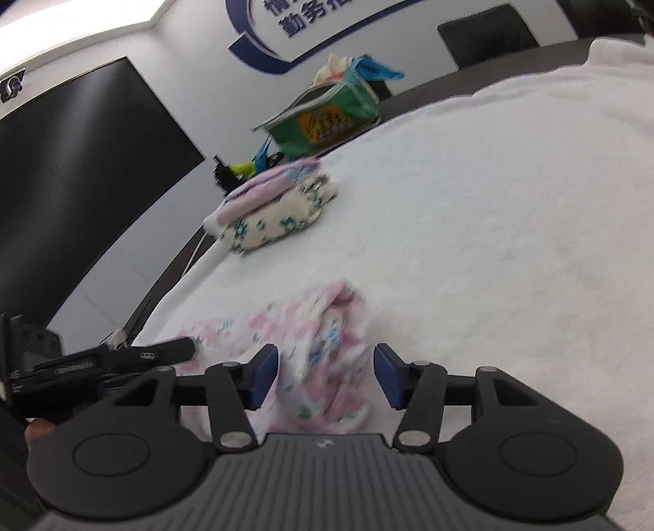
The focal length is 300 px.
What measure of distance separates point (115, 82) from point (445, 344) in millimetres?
2980

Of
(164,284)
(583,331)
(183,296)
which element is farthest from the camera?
(164,284)

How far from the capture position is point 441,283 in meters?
0.20

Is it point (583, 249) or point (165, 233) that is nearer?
point (583, 249)

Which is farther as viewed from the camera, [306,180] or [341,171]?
[341,171]

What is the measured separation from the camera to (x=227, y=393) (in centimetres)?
7.7

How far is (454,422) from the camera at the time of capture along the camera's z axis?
117mm

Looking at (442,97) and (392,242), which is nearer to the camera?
(392,242)

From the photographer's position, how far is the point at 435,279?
0.663 ft

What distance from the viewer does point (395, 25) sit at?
1.70 meters

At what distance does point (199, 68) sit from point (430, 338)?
3208 millimetres

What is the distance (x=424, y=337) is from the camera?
173mm

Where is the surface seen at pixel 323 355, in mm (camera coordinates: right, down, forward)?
(-2, 33, 126)

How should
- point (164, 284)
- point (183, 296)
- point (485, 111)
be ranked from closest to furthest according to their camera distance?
1. point (485, 111)
2. point (183, 296)
3. point (164, 284)

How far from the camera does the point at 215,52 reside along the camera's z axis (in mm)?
2122

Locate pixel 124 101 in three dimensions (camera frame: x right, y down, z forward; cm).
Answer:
(-169.8, -147.2, 179.4)

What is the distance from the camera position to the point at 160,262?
1.98 meters

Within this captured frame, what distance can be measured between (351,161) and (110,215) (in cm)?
196.2

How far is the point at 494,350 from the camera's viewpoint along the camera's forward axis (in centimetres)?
13.9

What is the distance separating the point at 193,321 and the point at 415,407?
0.39m

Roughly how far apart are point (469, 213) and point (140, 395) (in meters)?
0.25

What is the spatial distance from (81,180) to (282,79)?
185.6 centimetres

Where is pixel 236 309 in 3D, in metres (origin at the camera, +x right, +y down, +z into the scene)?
(-0.107, 0.038, 0.345)
